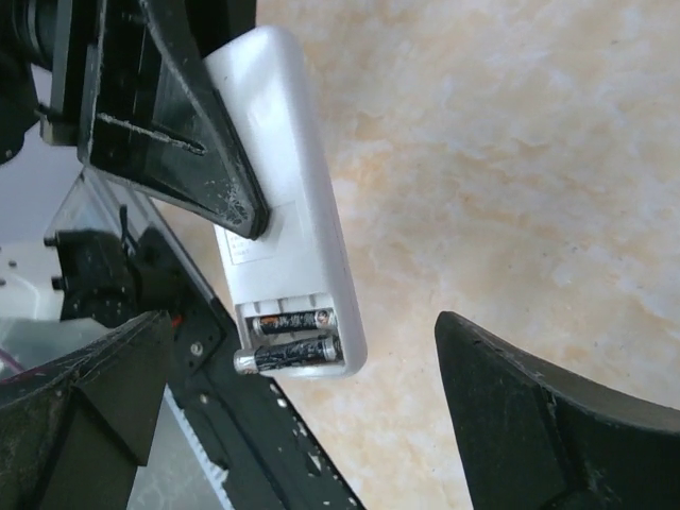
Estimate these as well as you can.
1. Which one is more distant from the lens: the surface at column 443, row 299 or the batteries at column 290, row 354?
The surface at column 443, row 299.
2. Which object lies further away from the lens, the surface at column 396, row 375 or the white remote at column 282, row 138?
The surface at column 396, row 375 is farther.
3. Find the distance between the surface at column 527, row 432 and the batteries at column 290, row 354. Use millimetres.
Estimated: 105 mm.
